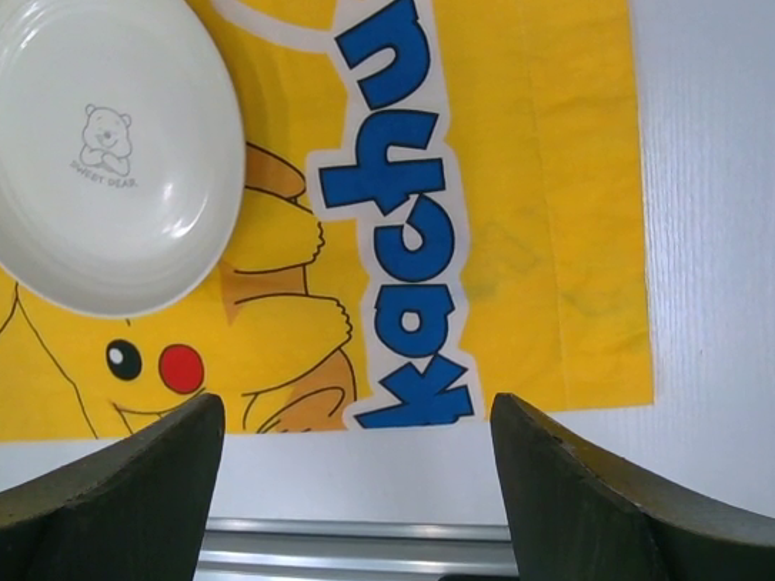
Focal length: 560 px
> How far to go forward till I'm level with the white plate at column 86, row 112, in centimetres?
22.2 cm
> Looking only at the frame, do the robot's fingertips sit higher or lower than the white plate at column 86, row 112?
lower
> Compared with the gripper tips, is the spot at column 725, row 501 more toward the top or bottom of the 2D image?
bottom
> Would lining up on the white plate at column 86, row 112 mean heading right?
no
